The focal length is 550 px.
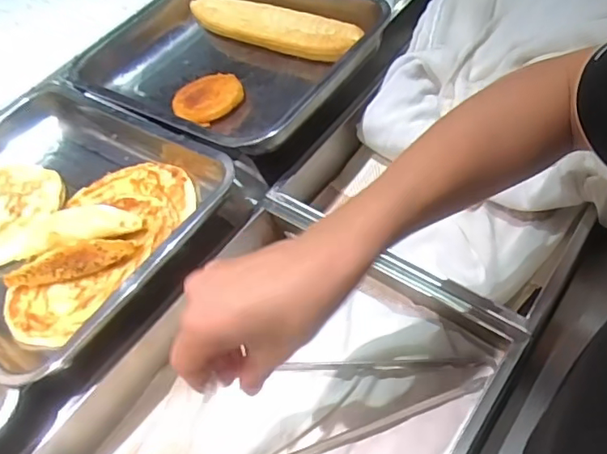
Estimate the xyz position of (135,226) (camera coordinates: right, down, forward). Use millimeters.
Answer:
(-147, 0, 558)

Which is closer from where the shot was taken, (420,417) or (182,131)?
(420,417)

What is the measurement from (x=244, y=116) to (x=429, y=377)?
0.36 metres

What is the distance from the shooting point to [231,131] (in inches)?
25.63

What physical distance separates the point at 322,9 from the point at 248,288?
0.47 metres

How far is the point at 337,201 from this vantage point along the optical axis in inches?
25.15

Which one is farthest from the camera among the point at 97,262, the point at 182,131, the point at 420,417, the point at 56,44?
the point at 56,44

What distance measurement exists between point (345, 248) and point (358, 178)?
0.34 m

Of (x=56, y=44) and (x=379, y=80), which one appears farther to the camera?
(x=56, y=44)

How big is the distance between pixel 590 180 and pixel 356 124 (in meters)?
0.28

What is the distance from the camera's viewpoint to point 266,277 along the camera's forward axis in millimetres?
331

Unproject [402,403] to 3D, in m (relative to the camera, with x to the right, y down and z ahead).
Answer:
(0.095, 0.165, 0.500)

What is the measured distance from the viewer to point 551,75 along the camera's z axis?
0.35 m

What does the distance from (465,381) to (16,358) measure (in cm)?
37.6

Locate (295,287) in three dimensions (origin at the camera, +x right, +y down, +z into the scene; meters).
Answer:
(-0.002, 0.035, 0.323)

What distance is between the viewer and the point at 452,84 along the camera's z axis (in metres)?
0.60

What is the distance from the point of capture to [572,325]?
51.6 centimetres

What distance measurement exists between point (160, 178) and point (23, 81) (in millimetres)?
367

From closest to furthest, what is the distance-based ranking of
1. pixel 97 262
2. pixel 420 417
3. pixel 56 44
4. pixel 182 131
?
pixel 420 417, pixel 97 262, pixel 182 131, pixel 56 44

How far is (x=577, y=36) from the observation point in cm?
54.2

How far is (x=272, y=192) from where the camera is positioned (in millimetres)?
581

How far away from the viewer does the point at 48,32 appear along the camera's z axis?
88.5 cm
